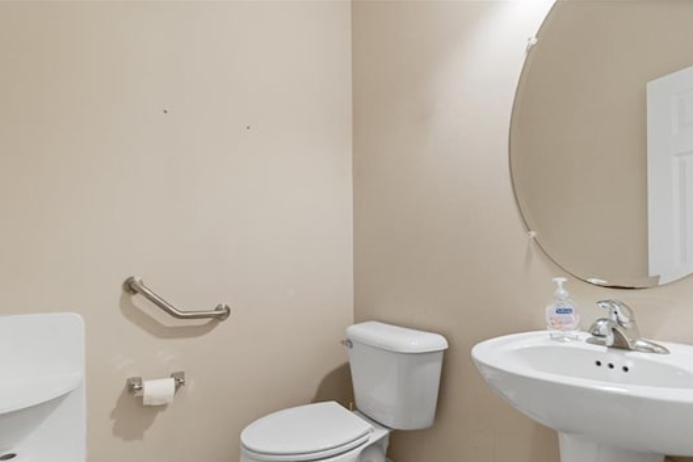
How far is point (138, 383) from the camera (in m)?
1.359
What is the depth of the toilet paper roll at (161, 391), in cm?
134.8
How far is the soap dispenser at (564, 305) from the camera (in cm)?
98.9
